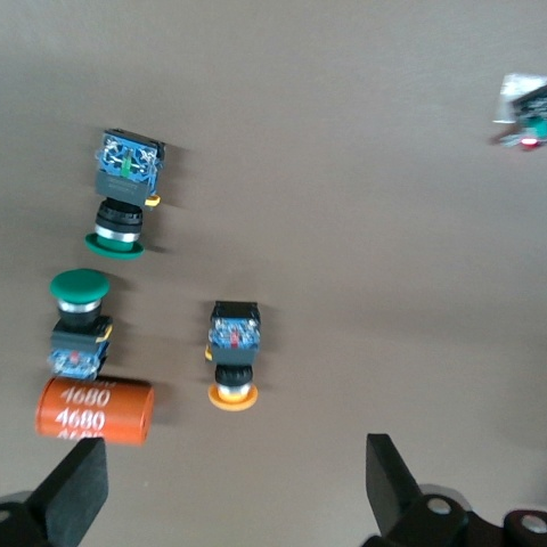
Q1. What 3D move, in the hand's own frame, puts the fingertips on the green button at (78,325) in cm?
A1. 12.6 centimeters left, 1.5 centimeters up, 15.5 centimeters forward.

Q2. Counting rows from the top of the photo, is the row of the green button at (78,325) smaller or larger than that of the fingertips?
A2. Smaller.

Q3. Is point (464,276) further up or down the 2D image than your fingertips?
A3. Up.

